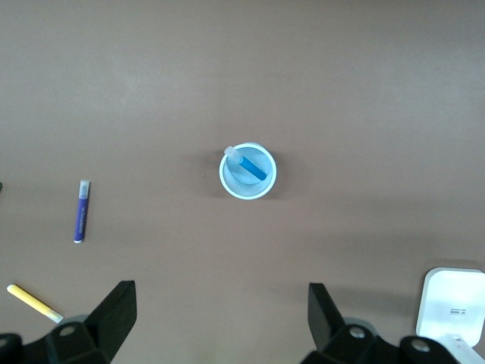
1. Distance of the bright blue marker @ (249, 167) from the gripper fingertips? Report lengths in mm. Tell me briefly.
approx 348 mm
